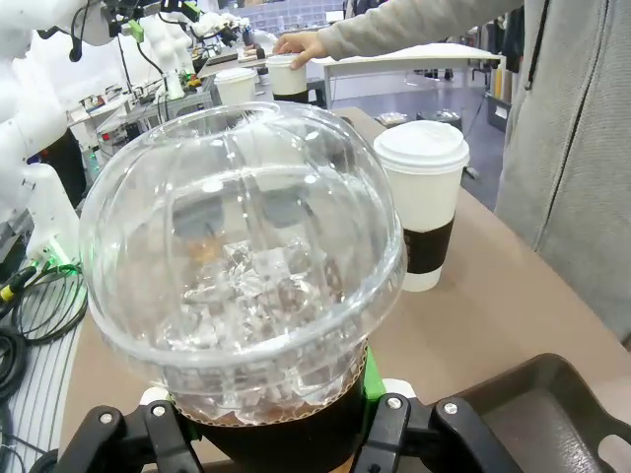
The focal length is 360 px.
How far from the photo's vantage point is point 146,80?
231.8 cm

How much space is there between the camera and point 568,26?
0.294 metres

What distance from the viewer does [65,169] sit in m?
2.653

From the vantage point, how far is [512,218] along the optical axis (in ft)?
1.679

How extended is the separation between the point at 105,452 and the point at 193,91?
8.056ft

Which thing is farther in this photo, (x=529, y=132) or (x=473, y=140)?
(x=473, y=140)

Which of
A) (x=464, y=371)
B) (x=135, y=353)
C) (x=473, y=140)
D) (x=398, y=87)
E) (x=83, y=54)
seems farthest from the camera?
(x=398, y=87)

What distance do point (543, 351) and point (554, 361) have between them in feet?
0.137

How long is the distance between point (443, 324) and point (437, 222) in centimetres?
10.6

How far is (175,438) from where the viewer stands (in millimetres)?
87

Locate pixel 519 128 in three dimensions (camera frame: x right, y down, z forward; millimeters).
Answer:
(305, -175, 459)

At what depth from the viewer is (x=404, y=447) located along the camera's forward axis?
100mm

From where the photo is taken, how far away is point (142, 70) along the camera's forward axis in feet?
7.414

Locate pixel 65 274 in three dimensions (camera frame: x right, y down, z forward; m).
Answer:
(-0.598, 0.070, 0.704)

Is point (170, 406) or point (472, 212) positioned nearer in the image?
point (170, 406)

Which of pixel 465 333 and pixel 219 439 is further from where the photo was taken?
pixel 465 333

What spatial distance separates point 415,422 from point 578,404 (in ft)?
0.807

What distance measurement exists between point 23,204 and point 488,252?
0.933 m

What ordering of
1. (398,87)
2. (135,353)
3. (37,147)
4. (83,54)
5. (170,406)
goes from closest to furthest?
(135,353), (170,406), (37,147), (83,54), (398,87)

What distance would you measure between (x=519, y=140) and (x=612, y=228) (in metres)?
0.205

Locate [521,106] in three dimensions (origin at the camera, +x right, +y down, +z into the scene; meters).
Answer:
(0.308, -0.208, 0.449)

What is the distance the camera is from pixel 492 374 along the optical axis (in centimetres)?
28.7

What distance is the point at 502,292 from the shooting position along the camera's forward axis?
1.189ft
